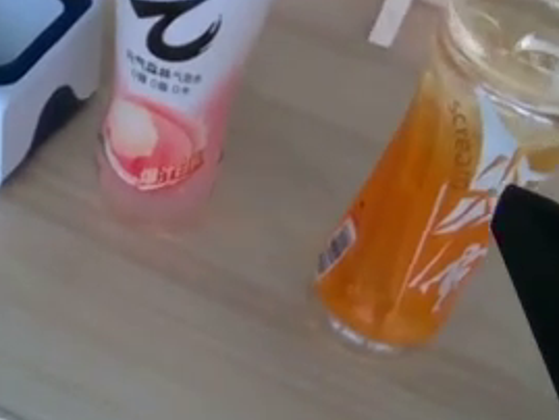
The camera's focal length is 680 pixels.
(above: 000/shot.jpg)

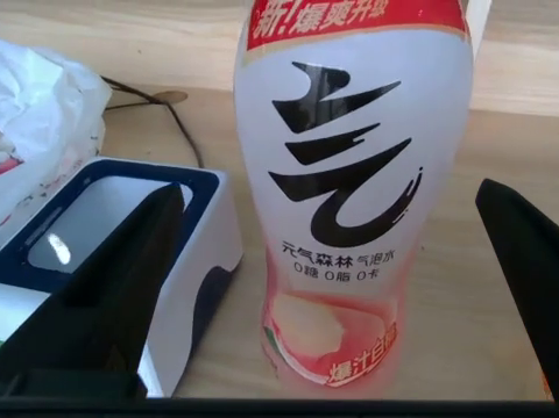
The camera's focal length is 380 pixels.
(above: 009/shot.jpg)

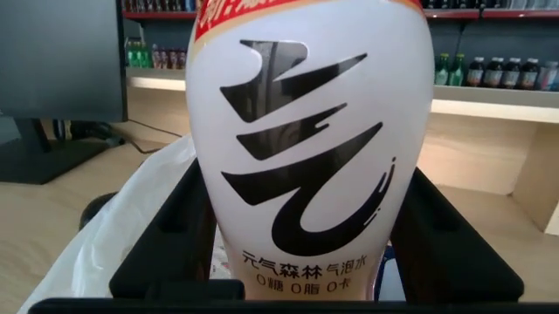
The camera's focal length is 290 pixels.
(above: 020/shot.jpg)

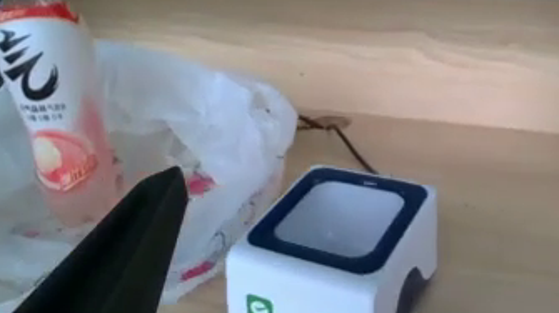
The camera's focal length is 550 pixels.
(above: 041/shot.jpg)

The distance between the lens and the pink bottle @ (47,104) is 439 millimeters.
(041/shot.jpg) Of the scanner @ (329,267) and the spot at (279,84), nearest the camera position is the scanner @ (329,267).
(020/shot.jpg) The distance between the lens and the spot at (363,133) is 65 millimeters.
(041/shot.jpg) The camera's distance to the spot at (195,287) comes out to 385 millimeters.
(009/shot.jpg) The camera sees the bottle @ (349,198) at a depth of 97 millimeters.
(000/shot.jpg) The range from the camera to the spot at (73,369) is 301 millimeters.
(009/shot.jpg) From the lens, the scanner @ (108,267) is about 86 millimeters away.
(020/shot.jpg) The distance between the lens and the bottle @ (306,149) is 66 millimeters.
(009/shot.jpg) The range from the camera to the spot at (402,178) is 94 millimeters.
